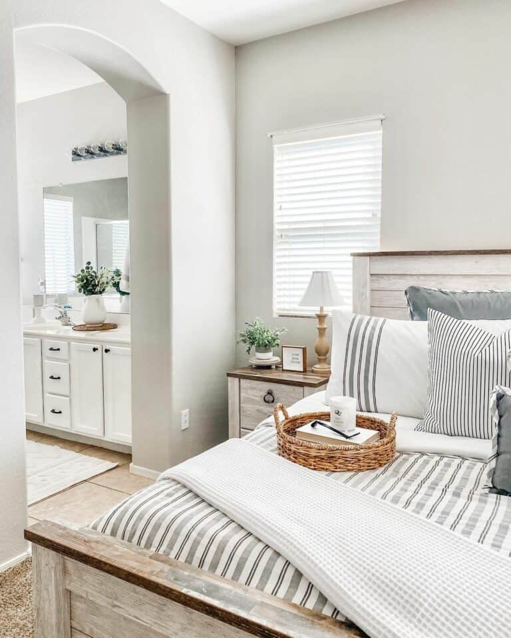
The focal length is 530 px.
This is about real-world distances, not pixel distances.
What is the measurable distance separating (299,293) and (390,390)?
1.42 metres

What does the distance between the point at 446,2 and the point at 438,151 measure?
2.52 feet

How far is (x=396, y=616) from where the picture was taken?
2.99ft

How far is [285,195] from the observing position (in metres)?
3.41

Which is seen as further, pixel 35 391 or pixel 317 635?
pixel 35 391

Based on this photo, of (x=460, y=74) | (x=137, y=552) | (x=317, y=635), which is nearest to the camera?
(x=317, y=635)

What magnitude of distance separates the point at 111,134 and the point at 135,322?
1.75 metres

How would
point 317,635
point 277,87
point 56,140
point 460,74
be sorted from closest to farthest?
1. point 317,635
2. point 460,74
3. point 277,87
4. point 56,140

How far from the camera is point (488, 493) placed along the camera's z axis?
4.52 feet

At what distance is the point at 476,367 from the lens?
5.86 feet

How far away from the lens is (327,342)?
3180mm

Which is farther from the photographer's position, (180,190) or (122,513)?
(180,190)

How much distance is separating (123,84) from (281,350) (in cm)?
185

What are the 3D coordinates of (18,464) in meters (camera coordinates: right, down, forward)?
(-1.00, 0.62, 2.24)

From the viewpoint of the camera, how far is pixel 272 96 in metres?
3.40

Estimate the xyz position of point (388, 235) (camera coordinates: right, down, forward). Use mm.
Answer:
(771, -481, 3061)

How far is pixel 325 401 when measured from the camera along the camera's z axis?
2.28m

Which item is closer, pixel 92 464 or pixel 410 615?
pixel 410 615

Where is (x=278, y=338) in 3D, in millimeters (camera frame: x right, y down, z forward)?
(142, 124, 3281)

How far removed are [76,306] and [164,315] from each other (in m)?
1.81

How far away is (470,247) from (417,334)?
3.11 feet

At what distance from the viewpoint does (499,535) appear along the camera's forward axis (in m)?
1.16

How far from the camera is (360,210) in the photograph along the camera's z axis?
3.16m
